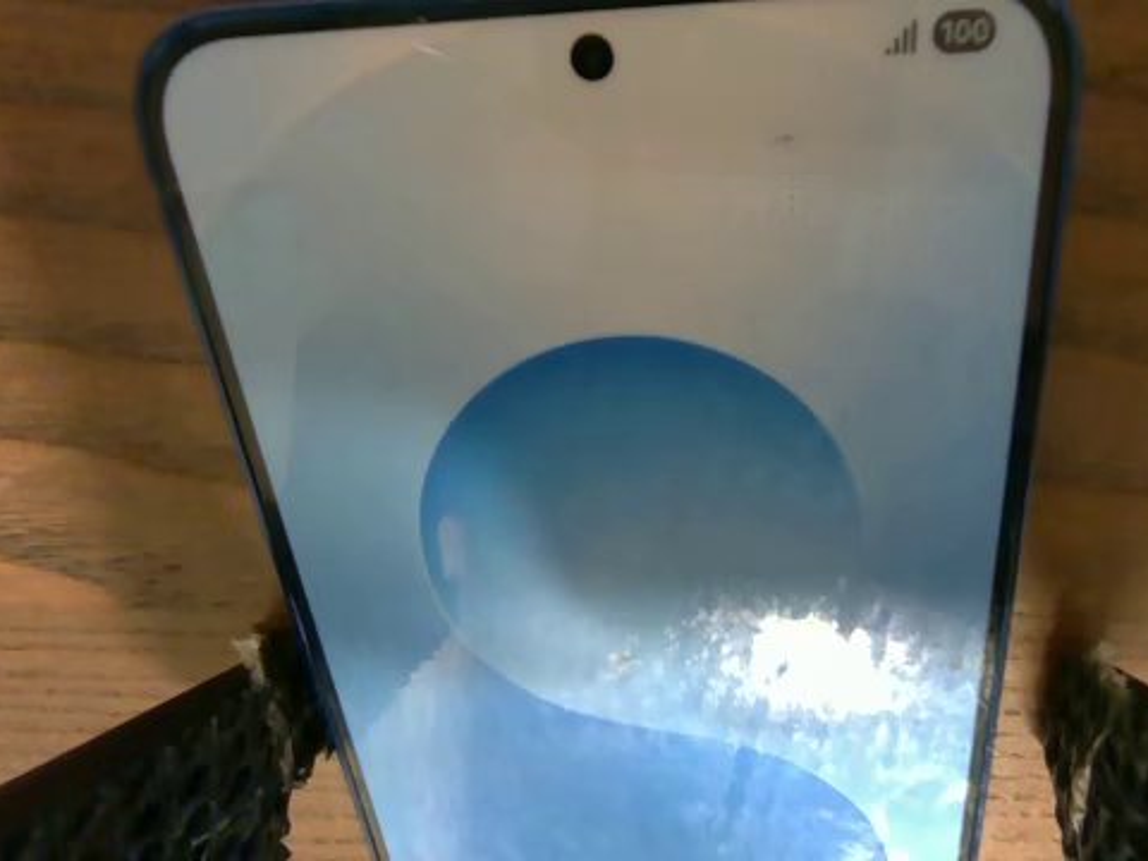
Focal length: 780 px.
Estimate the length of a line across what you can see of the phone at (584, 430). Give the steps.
Real size ≈ 8.4 cm
Edges: (235, 430), (1032, 430)
Apparent size = 1032 - 235 = 797 px
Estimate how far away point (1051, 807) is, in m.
0.10
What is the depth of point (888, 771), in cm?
9.8
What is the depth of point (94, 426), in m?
0.08
